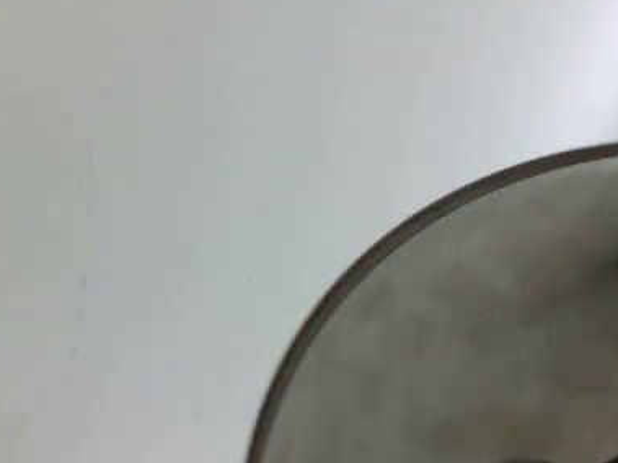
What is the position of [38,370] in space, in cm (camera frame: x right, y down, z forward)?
(-14.0, 7.2, 49.8)

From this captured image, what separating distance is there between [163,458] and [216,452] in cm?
6.1

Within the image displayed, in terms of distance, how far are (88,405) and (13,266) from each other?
0.413 feet

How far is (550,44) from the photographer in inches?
32.32

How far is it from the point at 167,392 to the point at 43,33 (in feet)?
0.88

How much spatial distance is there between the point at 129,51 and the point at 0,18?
72 mm

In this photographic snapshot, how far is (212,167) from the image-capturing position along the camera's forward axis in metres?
0.54

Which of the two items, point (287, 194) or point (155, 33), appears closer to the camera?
point (155, 33)

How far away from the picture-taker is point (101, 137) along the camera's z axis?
45.9cm

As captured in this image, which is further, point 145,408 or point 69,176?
point 145,408

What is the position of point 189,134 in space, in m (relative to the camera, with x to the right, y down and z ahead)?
(-0.061, -0.050, 0.507)

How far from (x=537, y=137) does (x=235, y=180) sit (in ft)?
1.37

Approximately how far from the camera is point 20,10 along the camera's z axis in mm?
395

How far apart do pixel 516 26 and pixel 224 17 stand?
332mm

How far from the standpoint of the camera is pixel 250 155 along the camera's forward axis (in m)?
0.56

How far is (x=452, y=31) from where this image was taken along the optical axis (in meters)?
0.68

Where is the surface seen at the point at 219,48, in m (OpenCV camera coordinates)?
(-0.045, -0.092, 0.495)

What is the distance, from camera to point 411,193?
0.74m

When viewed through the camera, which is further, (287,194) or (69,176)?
(287,194)

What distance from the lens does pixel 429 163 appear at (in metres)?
0.74

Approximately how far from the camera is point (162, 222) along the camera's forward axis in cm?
52.1
